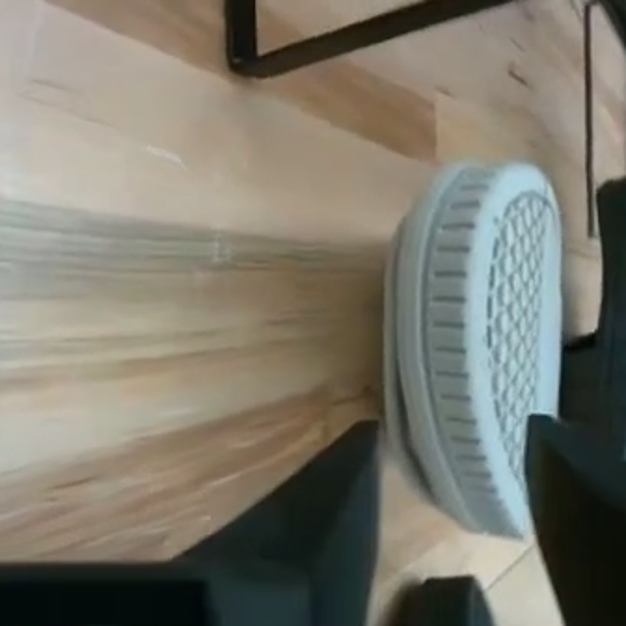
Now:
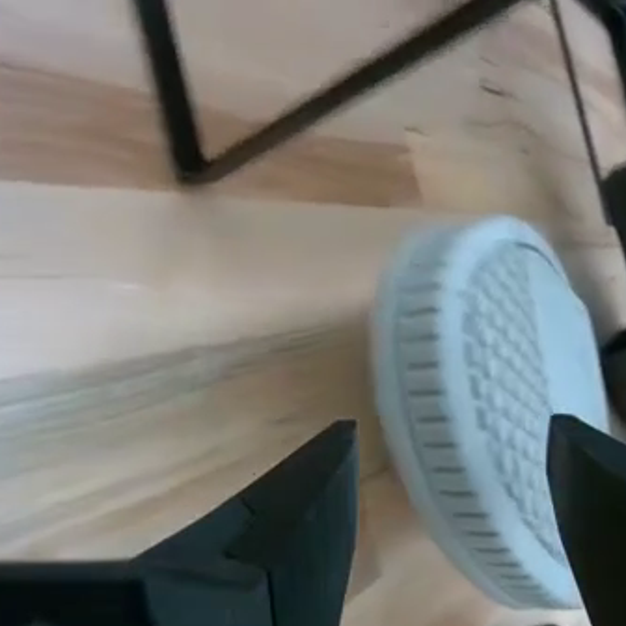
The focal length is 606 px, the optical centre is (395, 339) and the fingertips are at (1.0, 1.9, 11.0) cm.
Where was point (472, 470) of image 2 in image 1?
[476, 403]
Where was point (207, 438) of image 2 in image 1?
[212, 319]
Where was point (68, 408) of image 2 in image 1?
[92, 251]
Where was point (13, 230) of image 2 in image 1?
[74, 65]
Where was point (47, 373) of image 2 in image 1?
[80, 212]
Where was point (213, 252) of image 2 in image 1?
[245, 146]
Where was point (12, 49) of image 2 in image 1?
out of view
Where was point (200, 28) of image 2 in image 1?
out of view
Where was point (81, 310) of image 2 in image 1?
[119, 161]
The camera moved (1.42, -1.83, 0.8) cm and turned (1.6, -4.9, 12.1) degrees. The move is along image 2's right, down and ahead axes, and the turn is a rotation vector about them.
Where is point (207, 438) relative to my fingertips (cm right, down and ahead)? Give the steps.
Same point in image 1: (212, 319)
Lens distortion: small
With the camera's turn undone = (212, 319) rotated by (-1.6, 4.9, -12.1) degrees = (268, 369)
Parallax in y = 369 - 438 = -69 px
Pixels from centre = 369 - 339 = 30 px
Depth = (focal length * move down - pixels from centre * move ahead) / parallax = (606 * (-1.83) - 30 * 0.8) / (-69) = (-1108.98 - 24) / (-69) = -1132.98 / (-69) = 16.4 cm
Right of the camera = (x - centre x) * depth / focal length = (207 - 395) * 16.4 / 606 = -5.1 cm
Down from the camera = (y - centre y) * depth / focal length = (438 - 339) * 16.4 / 606 = 2.7 cm
Offset = (right, down, depth) - fingertips = (-5.1, 2.7, 16.4) - (1.0, 1.9, 11.0) = (-6.1, 0.8, 5.4) cm
Between the fingers? no
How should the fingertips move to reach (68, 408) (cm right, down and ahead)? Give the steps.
Same point in image 1: (92, 251)
Lens distortion: small
With the camera's turn undone = (92, 251) rotated by (-1.6, 4.9, -12.1) degrees = (145, 329)
Parallax in y = 329 - 408 = -79 px
Pixels from centre = 329 - 339 = -10 px
Depth = (focal length * move down - pixels from centre * move ahead) / parallax = (606 * (-1.83) - (-10) * 0.8) / (-79) = (-1108.98 - (-8)) / (-79) = -1100.98 / (-79) = 13.9 cm
Right of the camera = (x - centre x) * depth / focal length = (68 - 395) * 13.9 / 606 = -7.5 cm
Down from the camera = (y - centre y) * depth / focal length = (408 - 339) * 13.9 / 606 = 1.6 cm
Offset = (right, down, depth) - fingertips = (-7.5, 1.6, 13.9) - (1.0, 1.9, 11.0) = (-8.5, -0.3, 2.9) cm
Between the fingers? no
